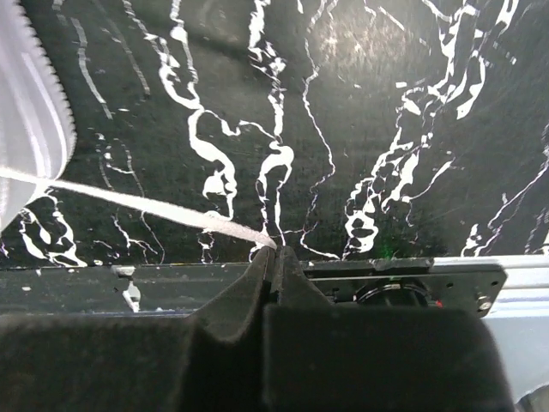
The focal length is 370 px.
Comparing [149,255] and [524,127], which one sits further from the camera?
[149,255]

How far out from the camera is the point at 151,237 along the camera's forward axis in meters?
0.288

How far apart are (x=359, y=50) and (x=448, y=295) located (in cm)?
23.6

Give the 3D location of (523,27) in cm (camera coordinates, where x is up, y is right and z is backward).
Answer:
(9.5, 13.3, -19.1)

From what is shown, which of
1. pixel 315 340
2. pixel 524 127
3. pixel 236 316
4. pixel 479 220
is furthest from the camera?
pixel 479 220

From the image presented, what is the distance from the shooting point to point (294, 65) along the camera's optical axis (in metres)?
0.206

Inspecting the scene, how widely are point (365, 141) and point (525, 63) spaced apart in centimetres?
9.8

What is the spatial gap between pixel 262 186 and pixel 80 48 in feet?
0.427

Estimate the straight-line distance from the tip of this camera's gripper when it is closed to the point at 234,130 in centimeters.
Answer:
10.8

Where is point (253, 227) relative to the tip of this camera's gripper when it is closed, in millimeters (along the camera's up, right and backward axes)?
(3, -16, -133)

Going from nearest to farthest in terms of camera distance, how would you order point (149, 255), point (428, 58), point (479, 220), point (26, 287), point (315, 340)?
1. point (315, 340)
2. point (428, 58)
3. point (479, 220)
4. point (149, 255)
5. point (26, 287)

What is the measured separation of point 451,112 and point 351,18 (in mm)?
86

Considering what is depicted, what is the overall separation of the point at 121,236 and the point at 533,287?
0.364 metres

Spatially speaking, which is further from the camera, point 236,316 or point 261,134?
point 261,134

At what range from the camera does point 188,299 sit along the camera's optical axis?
1.114 ft

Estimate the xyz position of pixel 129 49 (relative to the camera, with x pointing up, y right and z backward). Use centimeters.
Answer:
(8.3, -7.6, -20.1)

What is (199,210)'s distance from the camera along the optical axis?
27.2 centimetres

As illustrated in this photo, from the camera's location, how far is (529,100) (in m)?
0.216

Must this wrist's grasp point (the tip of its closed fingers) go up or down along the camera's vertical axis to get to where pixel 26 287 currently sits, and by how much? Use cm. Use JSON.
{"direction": "down", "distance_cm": 5.2}

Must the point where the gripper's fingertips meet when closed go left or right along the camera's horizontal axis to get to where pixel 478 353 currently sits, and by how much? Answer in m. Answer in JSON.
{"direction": "right", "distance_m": 0.017}

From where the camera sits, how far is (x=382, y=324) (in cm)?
3.2

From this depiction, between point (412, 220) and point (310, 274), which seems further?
point (310, 274)

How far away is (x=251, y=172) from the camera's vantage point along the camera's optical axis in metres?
0.251

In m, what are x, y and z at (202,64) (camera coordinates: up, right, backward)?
(0.077, -0.039, -0.206)

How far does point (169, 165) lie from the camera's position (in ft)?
0.813

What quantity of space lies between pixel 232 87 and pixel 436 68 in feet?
0.380

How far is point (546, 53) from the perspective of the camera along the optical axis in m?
0.199
